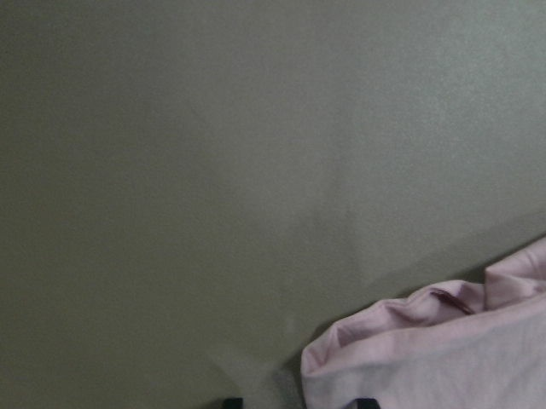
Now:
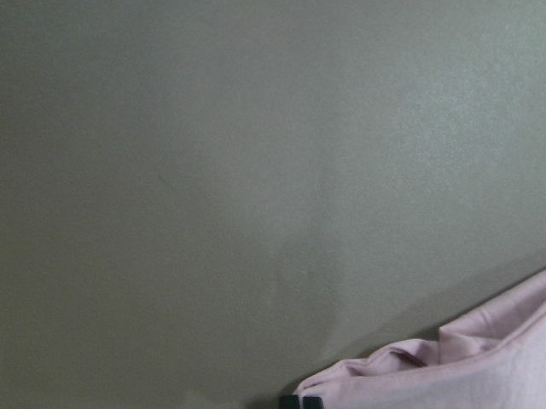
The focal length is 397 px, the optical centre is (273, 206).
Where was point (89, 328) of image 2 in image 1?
[118, 269]
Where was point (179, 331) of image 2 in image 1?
[211, 272]
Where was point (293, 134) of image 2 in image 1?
[326, 65]
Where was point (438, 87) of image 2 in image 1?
[484, 14]
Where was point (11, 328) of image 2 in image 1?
[39, 268]
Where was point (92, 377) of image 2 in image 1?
[123, 318]
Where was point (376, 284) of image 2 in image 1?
[414, 226]
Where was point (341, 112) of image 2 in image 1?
[379, 40]
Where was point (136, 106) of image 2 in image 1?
[158, 34]
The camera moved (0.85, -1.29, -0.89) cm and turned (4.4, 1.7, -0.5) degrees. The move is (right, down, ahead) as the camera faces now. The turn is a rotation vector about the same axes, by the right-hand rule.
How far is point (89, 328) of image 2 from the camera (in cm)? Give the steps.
Same point in image 1: (118, 269)
Lens distortion: small
Corrected for the turn = (118, 269) rotated by (-4.4, -1.7, 0.5) degrees = (101, 300)
Shift in y = 300 - 328 = -28 px
Pixels from centre = 300 - 206 = 94 px
Depth = (focal length · move down - pixels from centre · move ahead) / shift = (397 · (-1.29) - 94 · (-0.89)) / (-28) = (-512.13 - (-83.66)) / (-28) = -428.47 / (-28) = 15.3 cm
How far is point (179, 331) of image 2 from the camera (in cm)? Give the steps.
Same point in image 1: (211, 272)
Lens distortion: small
Corrected for the turn = (211, 272) rotated by (-4.4, -1.7, 0.5) degrees = (197, 304)
Shift in y = 304 - 331 = -27 px
Pixels from centre = 304 - 206 = 98 px
Depth = (focal length · move down - pixels from centre · move ahead) / shift = (397 · (-1.29) - 98 · (-0.89)) / (-27) = (-512.13 - (-87.22)) / (-27) = -424.91 / (-27) = 15.7 cm
